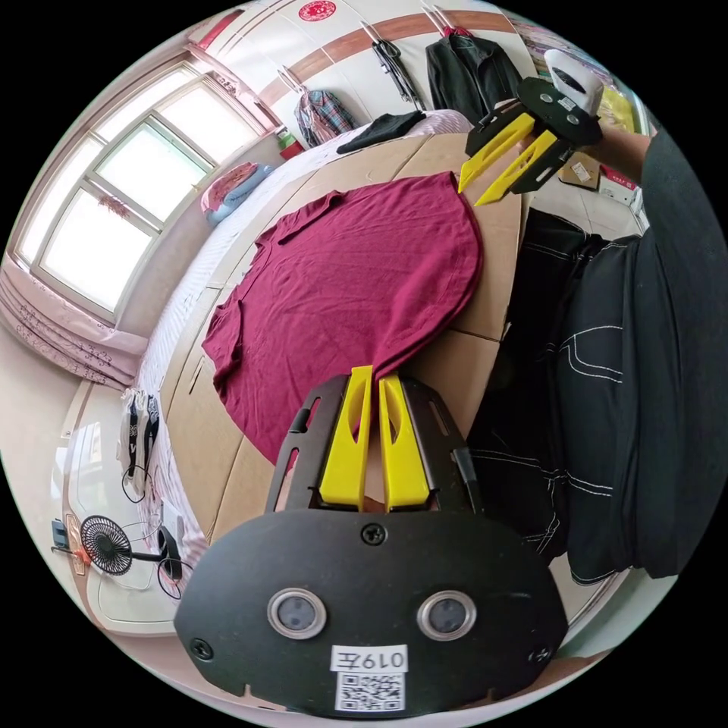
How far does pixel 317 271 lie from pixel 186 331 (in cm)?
112.7

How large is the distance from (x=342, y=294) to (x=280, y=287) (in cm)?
24.2

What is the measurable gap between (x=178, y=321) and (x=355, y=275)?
1.90m

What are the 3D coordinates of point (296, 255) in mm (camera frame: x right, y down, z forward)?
(-214, -343, 572)

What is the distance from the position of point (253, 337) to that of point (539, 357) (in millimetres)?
676

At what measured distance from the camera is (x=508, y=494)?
26.3 centimetres

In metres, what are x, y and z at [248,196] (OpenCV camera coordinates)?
(-1.623, -2.357, 2.066)

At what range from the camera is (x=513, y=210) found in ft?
1.04

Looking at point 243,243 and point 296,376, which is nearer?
point 296,376

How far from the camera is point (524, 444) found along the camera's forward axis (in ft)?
0.95

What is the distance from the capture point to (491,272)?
0.31 metres

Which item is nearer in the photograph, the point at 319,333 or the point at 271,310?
the point at 319,333

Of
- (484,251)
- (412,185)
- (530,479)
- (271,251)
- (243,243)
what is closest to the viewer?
(530,479)

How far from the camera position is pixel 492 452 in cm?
30.4

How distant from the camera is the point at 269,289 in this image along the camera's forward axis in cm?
57.5

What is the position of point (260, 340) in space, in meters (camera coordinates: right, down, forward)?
(-0.274, -0.076, 0.507)

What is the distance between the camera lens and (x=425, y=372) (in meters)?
0.30

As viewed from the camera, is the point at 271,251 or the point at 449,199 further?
the point at 271,251

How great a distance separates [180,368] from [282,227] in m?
0.88

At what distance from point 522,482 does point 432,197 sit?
2.058 feet

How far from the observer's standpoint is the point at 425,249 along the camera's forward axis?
0.37 m

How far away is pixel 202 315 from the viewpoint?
0.94m

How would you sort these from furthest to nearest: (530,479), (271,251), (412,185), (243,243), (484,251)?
(243,243), (271,251), (412,185), (484,251), (530,479)
